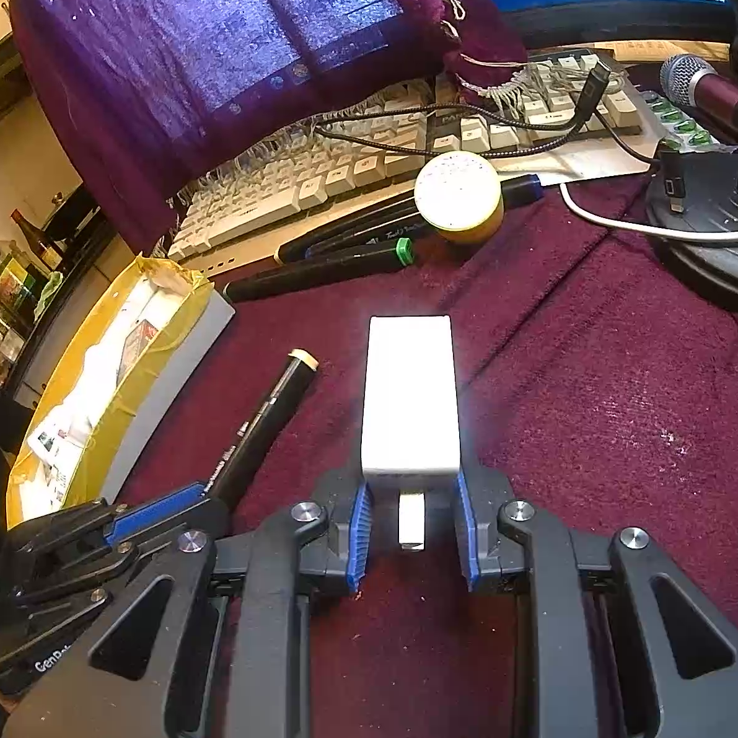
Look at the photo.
Q1. Not the length, the width: how wide is the white charger block at (409, 442)?
A1. approx. 0.9 inches

Q2. Next: the microphone at (688, 79) or the white charger block at (409, 442), which is closer to the camera?
A2. the white charger block

Q3. Judging from the image, how far is the microphone at (688, 79) from the white charger block at (409, 442)?
A3. approx. 11.3 inches

